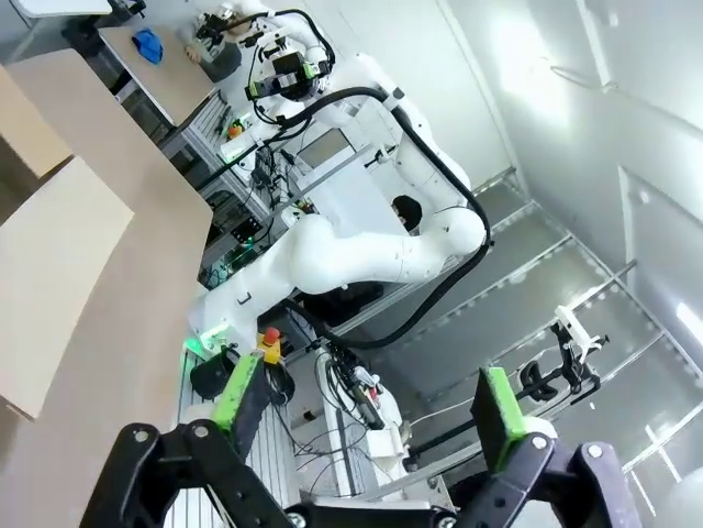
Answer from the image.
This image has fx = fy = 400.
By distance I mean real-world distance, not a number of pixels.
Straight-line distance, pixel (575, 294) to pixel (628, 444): 1.28 m.
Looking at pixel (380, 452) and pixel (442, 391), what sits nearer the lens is pixel (380, 452).
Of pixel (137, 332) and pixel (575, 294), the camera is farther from pixel (575, 294).
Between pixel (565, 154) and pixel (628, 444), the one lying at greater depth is pixel (565, 154).
